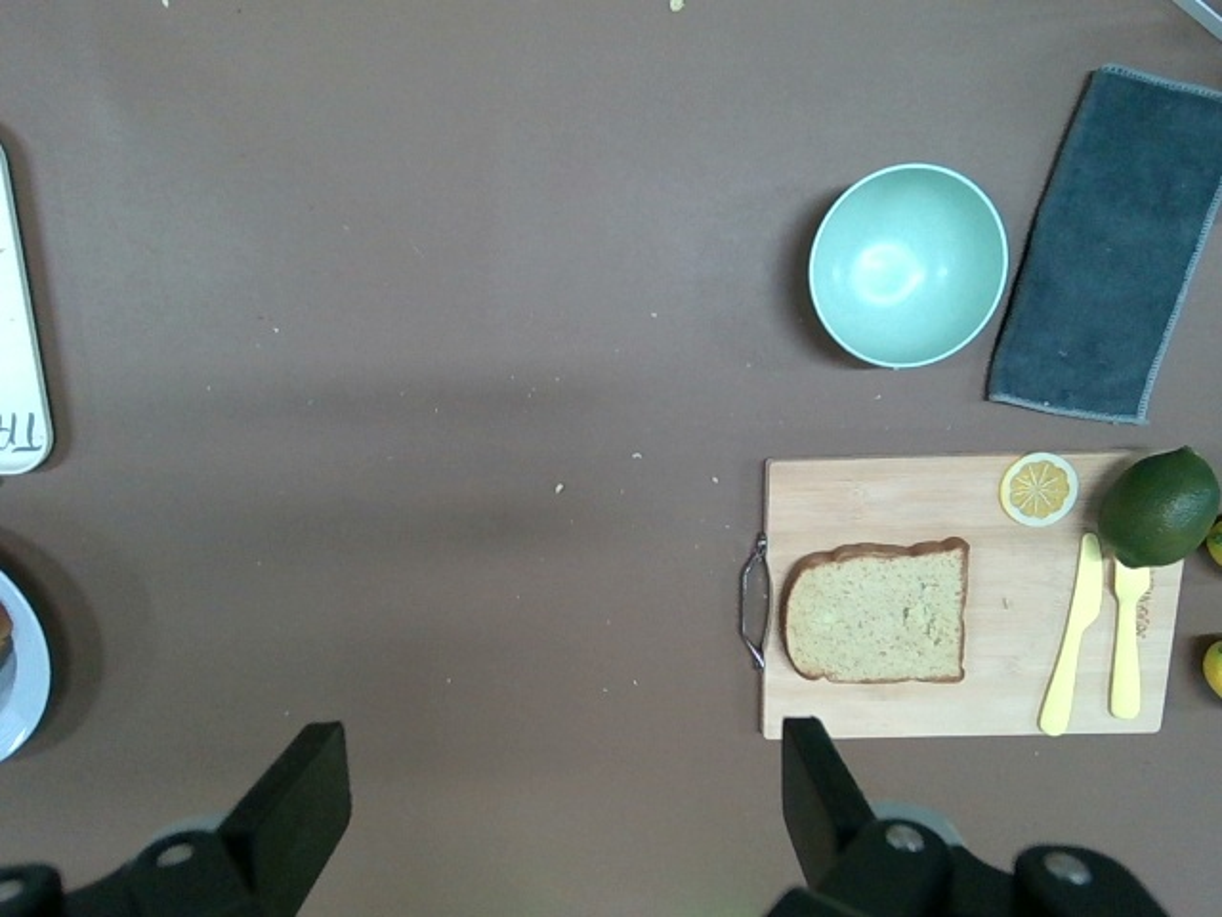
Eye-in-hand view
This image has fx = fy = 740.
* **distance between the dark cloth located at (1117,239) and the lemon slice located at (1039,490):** 19.0 cm
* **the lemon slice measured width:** 6.0 cm
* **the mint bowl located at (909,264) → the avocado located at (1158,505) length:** 23.9 cm
